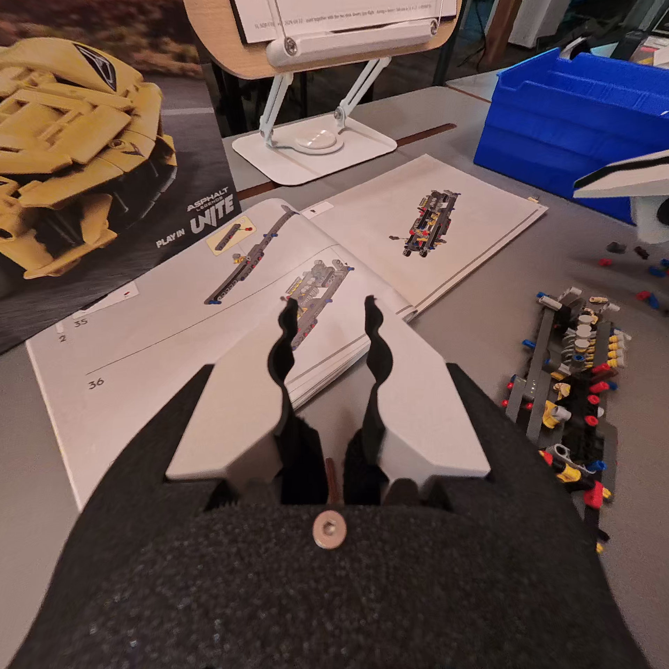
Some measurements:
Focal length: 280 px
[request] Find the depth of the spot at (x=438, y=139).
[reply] About 47.4 cm.
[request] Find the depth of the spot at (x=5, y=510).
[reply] About 16.4 cm.
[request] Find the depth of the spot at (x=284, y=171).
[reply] About 39.1 cm.
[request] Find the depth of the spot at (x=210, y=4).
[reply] About 23.0 cm.
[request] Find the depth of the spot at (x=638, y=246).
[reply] About 31.7 cm.
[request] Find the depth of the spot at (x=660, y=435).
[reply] About 20.1 cm.
